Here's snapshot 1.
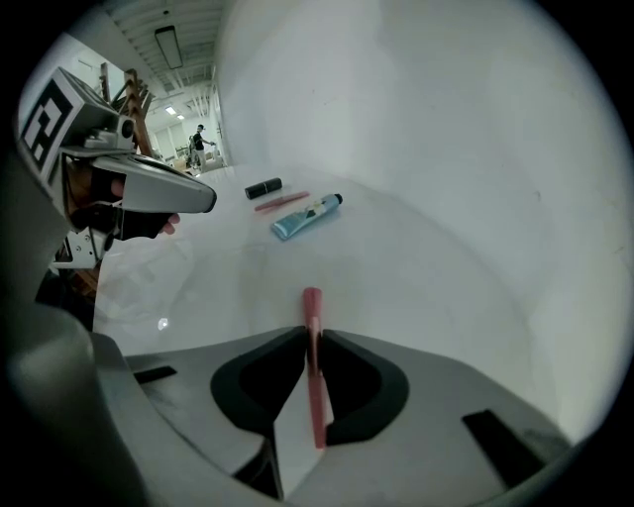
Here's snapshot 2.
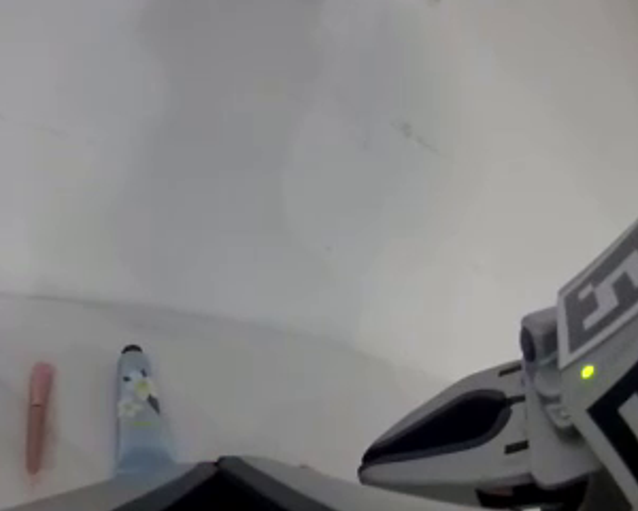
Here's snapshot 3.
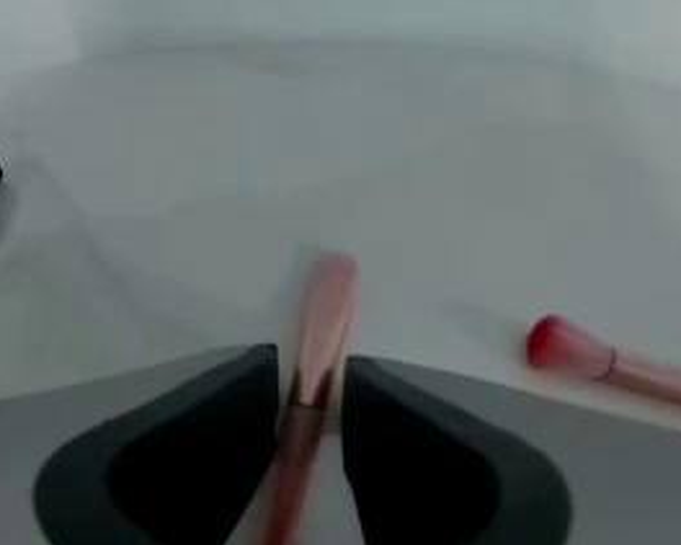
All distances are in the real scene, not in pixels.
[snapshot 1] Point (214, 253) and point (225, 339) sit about 0.114 m from each other.
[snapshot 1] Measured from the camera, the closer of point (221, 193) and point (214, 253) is point (214, 253).
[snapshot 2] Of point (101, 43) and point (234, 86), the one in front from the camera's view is point (101, 43).
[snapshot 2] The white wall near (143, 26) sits 0.260 m from the camera.
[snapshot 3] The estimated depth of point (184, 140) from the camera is 0.179 m.
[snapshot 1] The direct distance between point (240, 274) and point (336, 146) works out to 0.357 m.
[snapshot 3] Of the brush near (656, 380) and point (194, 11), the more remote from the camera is point (194, 11).
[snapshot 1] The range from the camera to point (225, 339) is 0.103 m.
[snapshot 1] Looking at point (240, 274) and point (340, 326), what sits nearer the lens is point (340, 326).
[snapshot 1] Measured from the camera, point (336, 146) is 0.318 m away.
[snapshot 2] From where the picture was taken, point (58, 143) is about 0.243 m away.
